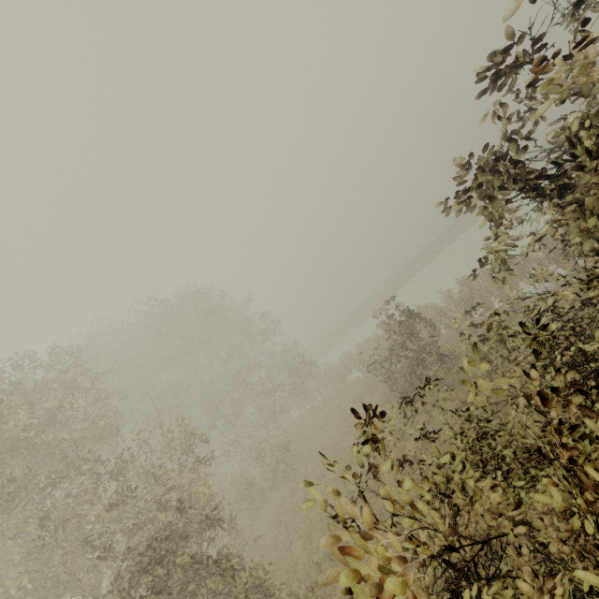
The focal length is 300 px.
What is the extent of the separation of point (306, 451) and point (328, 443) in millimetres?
2606

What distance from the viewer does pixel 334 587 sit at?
889 cm

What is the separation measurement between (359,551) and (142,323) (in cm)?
2338

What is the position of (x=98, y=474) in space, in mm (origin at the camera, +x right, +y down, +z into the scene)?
(-5441, 4731, 8117)

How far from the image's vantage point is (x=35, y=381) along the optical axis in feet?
31.3

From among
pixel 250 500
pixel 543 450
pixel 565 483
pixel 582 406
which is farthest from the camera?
pixel 250 500

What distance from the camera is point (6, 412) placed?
6984 mm

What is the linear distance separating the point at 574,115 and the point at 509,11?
150 cm

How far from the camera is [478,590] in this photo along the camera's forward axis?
2.28 meters

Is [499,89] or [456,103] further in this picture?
[456,103]

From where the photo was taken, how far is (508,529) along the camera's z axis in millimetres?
1905

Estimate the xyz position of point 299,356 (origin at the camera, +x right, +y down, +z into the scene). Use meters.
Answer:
(-0.04, 4.64, 24.56)

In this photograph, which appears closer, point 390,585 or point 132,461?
point 390,585

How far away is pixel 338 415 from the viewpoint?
1936 cm

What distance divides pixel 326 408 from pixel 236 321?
10387 mm

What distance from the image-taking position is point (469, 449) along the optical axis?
4285mm

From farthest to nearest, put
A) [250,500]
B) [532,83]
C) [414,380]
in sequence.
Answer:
[250,500]
[414,380]
[532,83]

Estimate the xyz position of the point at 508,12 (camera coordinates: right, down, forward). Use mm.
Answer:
(1588, -2178, 2273)

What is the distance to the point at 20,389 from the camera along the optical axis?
29.1ft

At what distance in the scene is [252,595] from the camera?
7.71 metres

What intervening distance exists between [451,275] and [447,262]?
5.86 meters

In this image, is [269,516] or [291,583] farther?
[269,516]
